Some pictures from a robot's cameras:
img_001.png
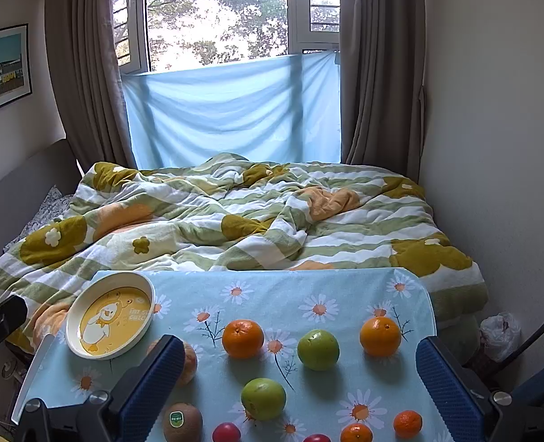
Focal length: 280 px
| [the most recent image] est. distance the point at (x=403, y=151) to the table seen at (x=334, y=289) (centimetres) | 124 |
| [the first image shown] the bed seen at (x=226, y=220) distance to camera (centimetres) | 92 |
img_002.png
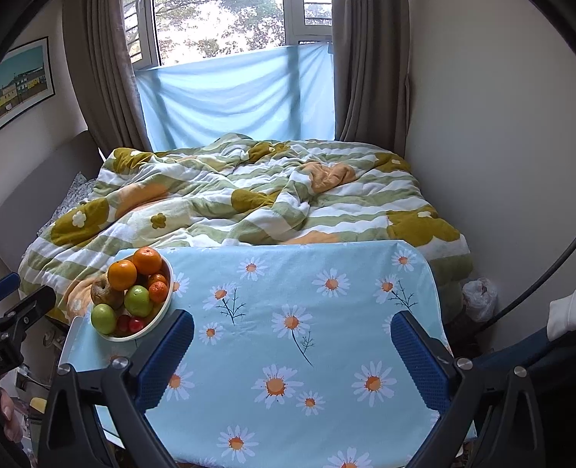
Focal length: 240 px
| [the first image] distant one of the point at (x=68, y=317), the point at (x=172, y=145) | point at (x=172, y=145) |
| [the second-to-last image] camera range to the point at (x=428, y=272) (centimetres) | 57 |
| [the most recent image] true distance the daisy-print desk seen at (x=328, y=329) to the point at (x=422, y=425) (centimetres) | 21 |
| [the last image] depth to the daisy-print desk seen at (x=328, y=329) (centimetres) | 33 |
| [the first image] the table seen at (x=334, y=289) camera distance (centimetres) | 45 |
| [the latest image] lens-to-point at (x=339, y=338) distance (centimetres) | 32 |
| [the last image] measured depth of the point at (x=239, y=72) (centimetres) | 120 |
